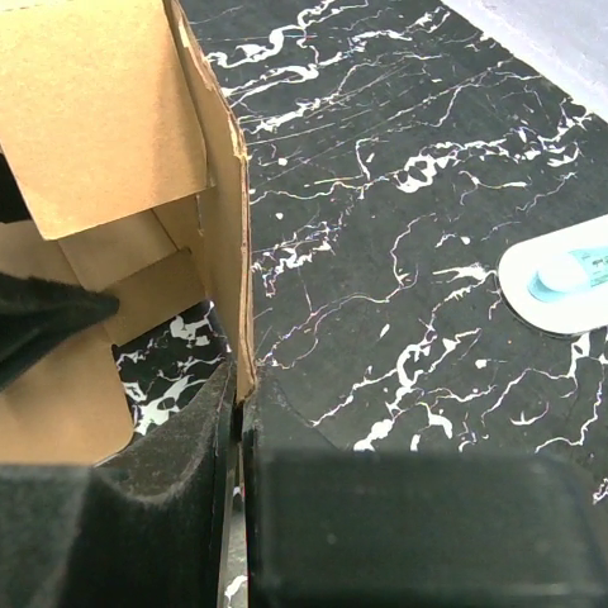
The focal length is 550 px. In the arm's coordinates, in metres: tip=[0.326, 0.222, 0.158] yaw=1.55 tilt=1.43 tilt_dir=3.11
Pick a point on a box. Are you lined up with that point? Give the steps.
Box: pixel (105, 119)
Spot straight below the gripper: (225, 499)
Gap right in the image ≈ -0.040 m
Gap up in the image ≈ 0.062 m
Image right, in the arm's axes = (cos(yaw), sin(yaw)) = (cos(1.55), sin(1.55)) = (0.021, 1.000)
Image up, in the arm's axes = (-sin(yaw), cos(yaw)) = (-1.000, 0.021)
Move = gap right × image right + gap up × image up = -0.040 × (0.021, 1.000) + 0.062 × (-1.000, 0.021) = (-0.063, -0.039) m
New position = tip + move = (0.326, 0.222) + (-0.063, -0.039) = (0.263, 0.183) m
Length of the move = √((-0.063)² + (-0.039)²) = 0.074 m
Lined up (within 0.02 m)? 0.074 ≥ 0.02, so no
